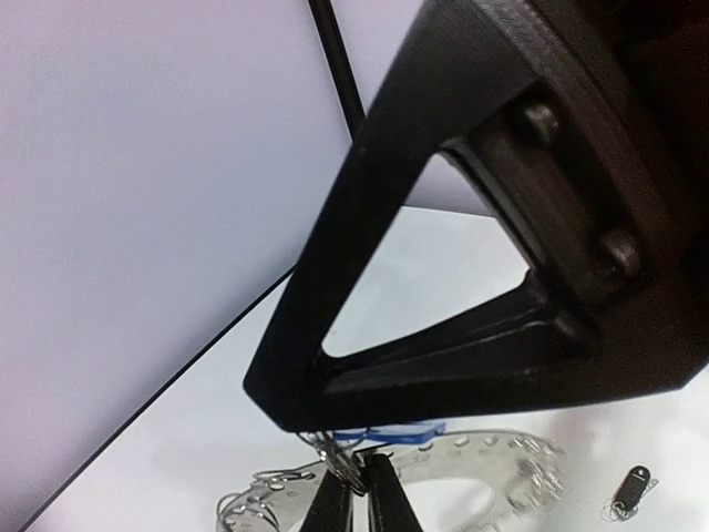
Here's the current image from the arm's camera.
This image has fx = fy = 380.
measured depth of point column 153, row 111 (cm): 45.9
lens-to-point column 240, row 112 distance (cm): 56.5
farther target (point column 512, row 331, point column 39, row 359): point column 39, row 359
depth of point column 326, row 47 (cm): 65.2
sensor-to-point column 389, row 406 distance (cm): 6.3
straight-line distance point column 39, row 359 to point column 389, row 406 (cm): 55.2
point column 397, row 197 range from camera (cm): 4.8
